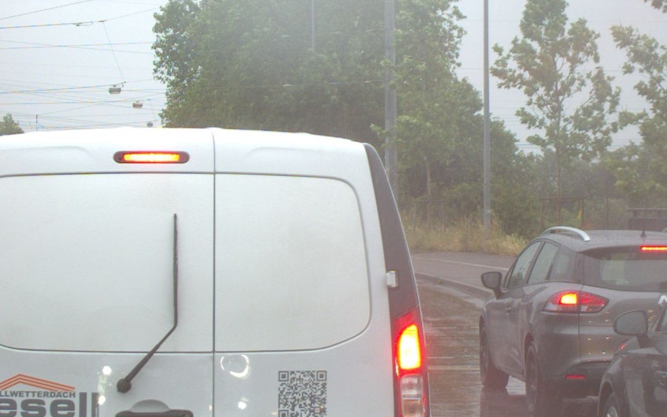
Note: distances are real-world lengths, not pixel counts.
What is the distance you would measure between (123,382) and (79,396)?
137 mm

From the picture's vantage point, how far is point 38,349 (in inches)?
226

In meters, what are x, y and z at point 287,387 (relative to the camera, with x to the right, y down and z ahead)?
(-0.14, 0.54, 5.77)

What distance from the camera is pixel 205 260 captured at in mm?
5796

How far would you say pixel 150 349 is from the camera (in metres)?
5.75

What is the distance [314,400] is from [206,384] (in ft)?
1.10

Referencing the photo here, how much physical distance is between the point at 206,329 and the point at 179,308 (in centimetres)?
10

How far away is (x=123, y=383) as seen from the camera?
5.74m

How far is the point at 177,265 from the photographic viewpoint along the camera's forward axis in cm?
578

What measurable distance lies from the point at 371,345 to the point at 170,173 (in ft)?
3.51

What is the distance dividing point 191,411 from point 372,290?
0.67 m

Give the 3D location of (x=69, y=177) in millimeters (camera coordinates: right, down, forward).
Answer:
(-812, -94, 5815)

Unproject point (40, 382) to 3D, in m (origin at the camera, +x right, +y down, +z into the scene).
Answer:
(-0.89, 0.53, 5.73)

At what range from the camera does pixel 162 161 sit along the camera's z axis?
5876mm

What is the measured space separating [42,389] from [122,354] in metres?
0.26

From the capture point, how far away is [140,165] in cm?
583

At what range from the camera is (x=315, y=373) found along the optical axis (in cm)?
581

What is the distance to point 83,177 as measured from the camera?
582 centimetres
